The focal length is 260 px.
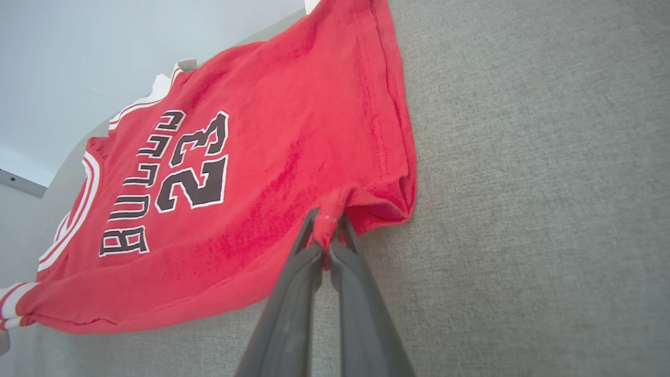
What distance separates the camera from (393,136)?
0.532 feet

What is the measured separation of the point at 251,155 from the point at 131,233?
0.465 feet

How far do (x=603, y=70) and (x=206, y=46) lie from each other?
0.65 m

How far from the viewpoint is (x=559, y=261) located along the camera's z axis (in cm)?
11.0

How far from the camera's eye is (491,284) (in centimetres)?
11.7

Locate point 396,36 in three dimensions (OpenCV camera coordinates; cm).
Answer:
(5.0, -14.1, 21.0)

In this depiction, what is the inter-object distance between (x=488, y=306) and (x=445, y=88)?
134 mm

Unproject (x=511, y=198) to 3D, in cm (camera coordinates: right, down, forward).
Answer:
(8.7, -0.5, 12.7)

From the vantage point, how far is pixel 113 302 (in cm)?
19.5

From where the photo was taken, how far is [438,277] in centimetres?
12.6

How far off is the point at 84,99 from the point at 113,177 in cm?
56.5

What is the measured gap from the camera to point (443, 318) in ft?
0.39

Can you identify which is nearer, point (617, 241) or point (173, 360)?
point (617, 241)

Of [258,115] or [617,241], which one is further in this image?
[258,115]

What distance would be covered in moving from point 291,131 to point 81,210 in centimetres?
29.5

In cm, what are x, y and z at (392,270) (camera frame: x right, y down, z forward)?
(3.0, 3.4, 13.6)

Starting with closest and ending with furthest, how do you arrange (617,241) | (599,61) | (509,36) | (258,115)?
(617,241)
(599,61)
(509,36)
(258,115)

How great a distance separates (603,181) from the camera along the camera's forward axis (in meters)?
0.11

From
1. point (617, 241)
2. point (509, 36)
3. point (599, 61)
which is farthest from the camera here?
point (509, 36)

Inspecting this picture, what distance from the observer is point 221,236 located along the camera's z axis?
0.586 feet

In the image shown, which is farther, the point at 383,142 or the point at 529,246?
the point at 383,142

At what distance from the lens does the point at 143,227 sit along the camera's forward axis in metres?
0.23

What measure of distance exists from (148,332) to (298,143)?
0.604ft
